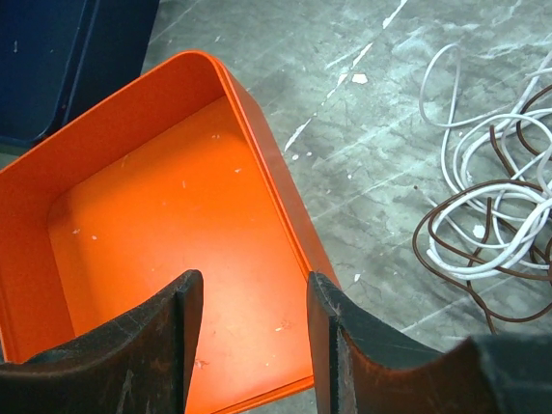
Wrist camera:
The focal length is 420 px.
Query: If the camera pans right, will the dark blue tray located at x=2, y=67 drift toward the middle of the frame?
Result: no
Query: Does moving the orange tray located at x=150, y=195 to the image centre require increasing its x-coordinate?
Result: yes
